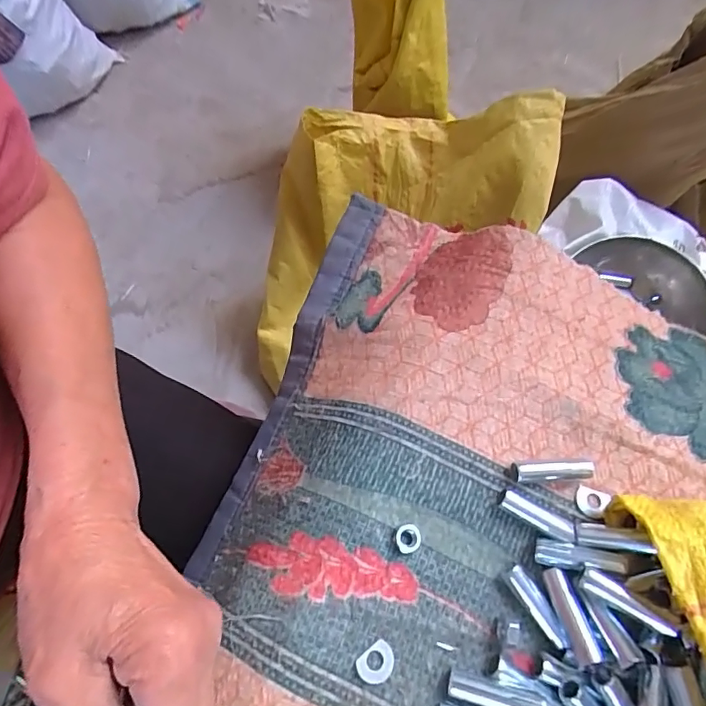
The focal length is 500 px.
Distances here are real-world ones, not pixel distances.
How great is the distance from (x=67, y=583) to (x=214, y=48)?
94.0 cm

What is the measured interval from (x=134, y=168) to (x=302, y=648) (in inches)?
32.73

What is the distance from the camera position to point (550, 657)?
23.9cm

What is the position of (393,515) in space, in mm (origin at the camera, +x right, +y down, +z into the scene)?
(21, 85, 261)

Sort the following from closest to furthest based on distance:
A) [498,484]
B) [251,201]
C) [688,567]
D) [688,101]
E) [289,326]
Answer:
1. [688,567]
2. [498,484]
3. [688,101]
4. [289,326]
5. [251,201]

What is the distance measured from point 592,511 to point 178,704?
0.216 metres

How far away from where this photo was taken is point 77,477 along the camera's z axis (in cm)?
22.3

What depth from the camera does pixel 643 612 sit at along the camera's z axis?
0.230 meters

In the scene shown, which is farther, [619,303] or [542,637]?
[619,303]

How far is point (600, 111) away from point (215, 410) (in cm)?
61.3

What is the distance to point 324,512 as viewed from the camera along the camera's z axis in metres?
0.262

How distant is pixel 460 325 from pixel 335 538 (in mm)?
141

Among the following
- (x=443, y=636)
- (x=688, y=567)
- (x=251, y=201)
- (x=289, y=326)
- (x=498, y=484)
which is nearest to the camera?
(x=688, y=567)

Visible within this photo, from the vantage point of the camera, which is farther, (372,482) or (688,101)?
(688,101)

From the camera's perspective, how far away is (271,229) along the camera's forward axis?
0.860 metres

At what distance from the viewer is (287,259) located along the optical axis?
689mm

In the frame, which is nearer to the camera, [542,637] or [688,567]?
[688,567]

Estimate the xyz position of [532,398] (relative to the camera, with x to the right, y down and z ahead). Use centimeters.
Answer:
(10.2, 2.6, 28.4)

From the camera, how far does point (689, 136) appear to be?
572 millimetres

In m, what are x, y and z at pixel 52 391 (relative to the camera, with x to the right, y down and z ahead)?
(-0.145, 0.018, 0.241)

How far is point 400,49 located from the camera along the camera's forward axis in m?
0.643

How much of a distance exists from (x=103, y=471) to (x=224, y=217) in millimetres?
675

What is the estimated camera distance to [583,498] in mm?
273
